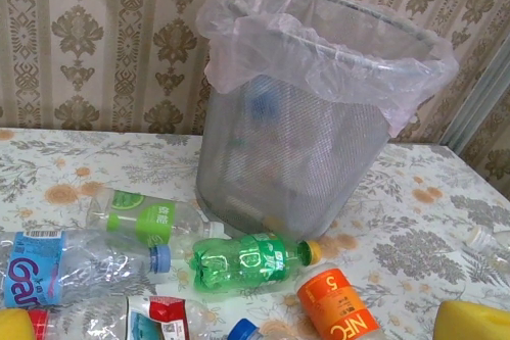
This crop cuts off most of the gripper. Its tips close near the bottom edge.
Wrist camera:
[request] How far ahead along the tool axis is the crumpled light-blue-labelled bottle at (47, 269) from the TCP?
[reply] 236 millimetres.
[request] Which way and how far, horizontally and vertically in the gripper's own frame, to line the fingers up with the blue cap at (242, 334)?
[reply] 16 millimetres right, 228 millimetres down.
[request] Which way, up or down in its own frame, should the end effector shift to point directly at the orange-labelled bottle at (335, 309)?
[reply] Down.
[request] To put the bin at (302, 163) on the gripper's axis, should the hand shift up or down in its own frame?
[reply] Down.
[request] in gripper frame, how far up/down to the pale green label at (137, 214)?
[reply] 163 millimetres down.
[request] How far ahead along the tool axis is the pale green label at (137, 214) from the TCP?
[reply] 321 millimetres.
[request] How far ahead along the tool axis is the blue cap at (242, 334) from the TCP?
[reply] 208 millimetres.
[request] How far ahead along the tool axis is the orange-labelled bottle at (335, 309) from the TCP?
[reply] 243 millimetres.
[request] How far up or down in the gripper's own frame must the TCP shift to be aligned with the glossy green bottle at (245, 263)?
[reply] 206 millimetres down.
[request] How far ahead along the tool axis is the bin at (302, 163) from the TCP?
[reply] 331 millimetres.
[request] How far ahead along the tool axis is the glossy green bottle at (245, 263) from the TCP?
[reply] 289 millimetres.
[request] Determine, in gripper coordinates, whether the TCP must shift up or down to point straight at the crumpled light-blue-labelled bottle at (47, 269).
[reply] Down.
